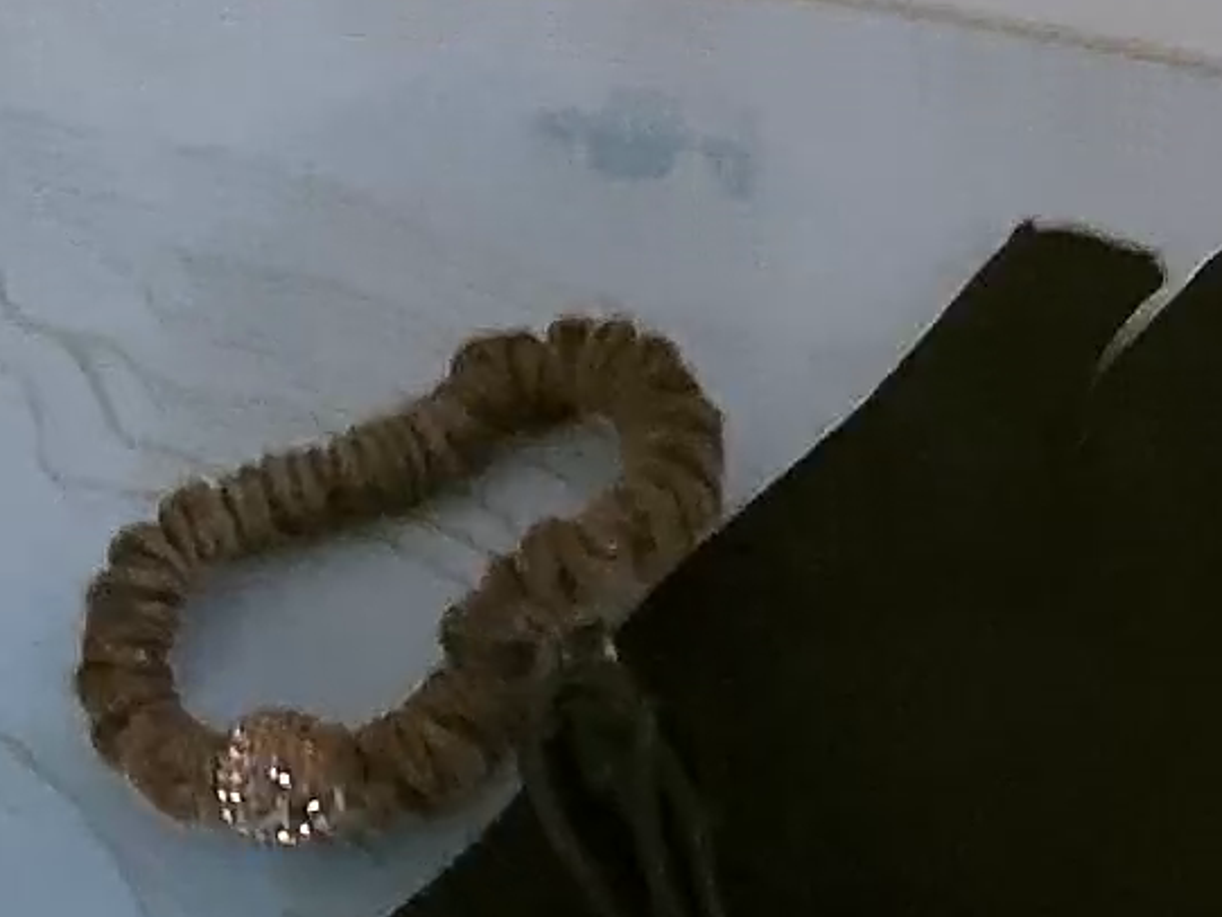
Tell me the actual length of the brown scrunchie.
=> I'd say 0.081 metres.
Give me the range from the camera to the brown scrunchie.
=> Looks like 0.179 metres.
